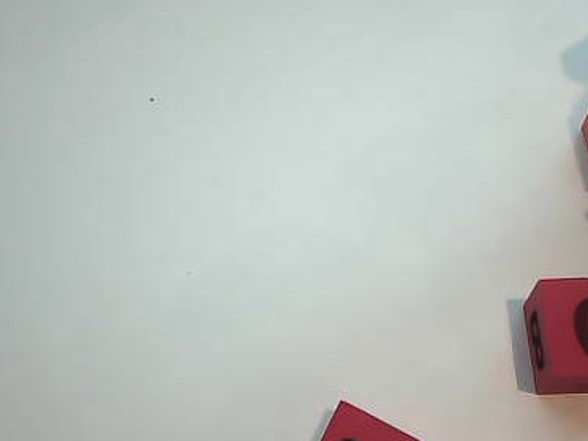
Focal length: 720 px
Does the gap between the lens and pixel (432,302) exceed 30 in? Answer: no
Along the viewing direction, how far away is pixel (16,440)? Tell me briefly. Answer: Around 16.7 in.
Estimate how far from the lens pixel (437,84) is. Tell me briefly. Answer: Somewhere near 18.7 in.
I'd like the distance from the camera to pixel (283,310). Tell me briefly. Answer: Roughly 16.9 in from the viewpoint.
